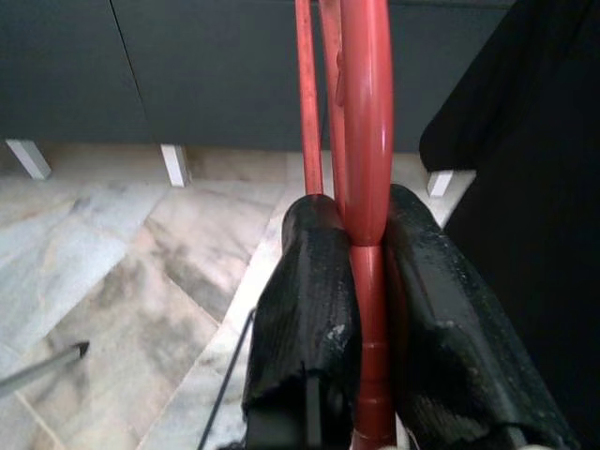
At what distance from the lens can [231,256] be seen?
0.972m

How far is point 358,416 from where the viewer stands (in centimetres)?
7.1

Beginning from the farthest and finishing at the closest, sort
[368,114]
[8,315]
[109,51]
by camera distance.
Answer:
1. [8,315]
2. [109,51]
3. [368,114]

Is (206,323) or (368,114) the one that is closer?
(368,114)

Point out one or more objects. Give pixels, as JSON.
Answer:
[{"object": "red plastic hanger", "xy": [365, 112]}]

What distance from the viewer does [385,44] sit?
6.5 cm

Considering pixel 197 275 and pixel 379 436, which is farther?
pixel 197 275

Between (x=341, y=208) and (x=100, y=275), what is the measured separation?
98.5 centimetres

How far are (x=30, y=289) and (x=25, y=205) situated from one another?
289 mm

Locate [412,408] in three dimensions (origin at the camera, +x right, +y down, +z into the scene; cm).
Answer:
(1.9, 3.1, 6.2)

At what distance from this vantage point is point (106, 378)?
2.521ft

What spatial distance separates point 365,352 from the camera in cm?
7.0

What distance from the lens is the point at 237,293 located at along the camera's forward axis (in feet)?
2.966

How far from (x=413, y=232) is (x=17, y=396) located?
948 millimetres

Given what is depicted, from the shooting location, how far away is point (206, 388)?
0.764 meters

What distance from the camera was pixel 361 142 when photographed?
66 millimetres

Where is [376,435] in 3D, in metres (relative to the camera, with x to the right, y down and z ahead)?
(0.014, 0.040, 0.071)
